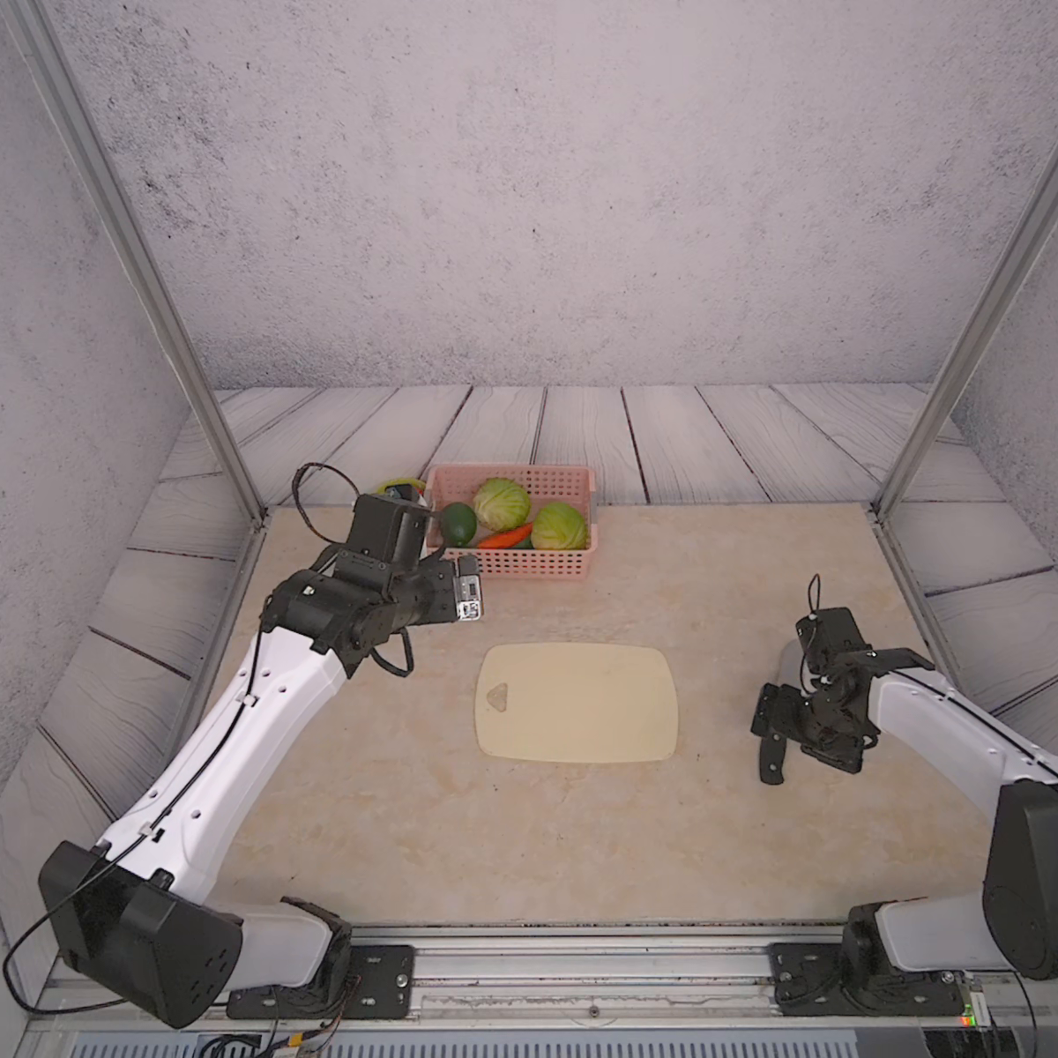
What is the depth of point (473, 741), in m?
0.938
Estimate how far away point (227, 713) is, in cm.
45.9
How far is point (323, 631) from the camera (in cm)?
50.0
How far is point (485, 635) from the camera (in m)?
1.063
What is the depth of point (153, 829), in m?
0.411
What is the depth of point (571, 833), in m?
0.858
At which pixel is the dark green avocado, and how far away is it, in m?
(455, 521), 1.168 m
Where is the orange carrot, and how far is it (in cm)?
(508, 538), 117.5 cm
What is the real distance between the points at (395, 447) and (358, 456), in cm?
6.9
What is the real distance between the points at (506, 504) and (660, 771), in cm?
50.2
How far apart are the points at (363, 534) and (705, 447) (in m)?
0.767
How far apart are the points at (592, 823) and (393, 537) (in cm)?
50.5
